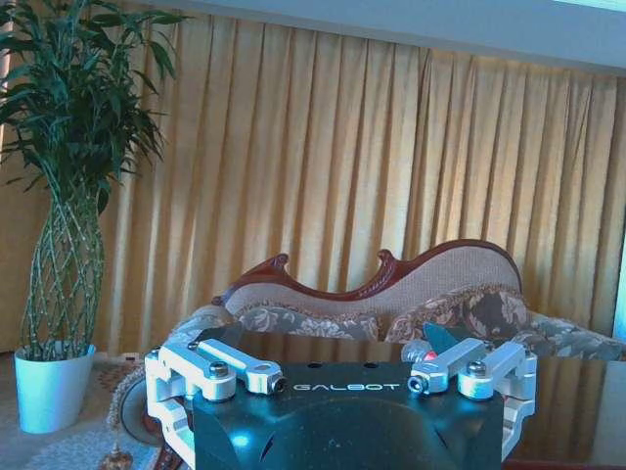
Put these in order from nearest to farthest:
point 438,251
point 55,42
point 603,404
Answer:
point 603,404
point 55,42
point 438,251

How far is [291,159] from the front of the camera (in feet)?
8.442

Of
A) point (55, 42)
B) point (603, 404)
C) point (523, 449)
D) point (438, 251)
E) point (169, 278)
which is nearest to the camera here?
point (523, 449)

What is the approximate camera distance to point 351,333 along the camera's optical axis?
182.8cm

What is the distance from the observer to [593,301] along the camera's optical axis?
2794 millimetres

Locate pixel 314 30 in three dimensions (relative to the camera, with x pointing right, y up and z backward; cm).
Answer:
(-0.8, 138.6, -255.4)

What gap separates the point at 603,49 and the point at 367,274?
1.958 meters

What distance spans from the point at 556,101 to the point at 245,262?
8.173 ft

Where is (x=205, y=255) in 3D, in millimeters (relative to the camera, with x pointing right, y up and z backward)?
(-727, -104, -2558)

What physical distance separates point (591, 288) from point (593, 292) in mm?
33

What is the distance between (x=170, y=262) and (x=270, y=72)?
1.415 metres

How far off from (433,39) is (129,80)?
6.077 ft

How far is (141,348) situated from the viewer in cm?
248.1

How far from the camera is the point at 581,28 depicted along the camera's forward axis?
208.5 centimetres

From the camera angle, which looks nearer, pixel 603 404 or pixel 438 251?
pixel 603 404

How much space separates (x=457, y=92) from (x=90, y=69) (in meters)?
2.242

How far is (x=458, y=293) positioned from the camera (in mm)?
1911

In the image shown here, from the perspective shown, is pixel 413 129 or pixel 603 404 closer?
pixel 603 404

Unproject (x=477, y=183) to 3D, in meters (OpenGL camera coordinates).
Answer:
(1.153, 0.396, -2.734)

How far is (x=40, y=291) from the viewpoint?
1.765 metres

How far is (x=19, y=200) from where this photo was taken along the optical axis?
7.891 ft

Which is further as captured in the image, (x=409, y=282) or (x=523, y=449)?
(x=409, y=282)

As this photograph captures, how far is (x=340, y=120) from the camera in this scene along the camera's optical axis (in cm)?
259.3
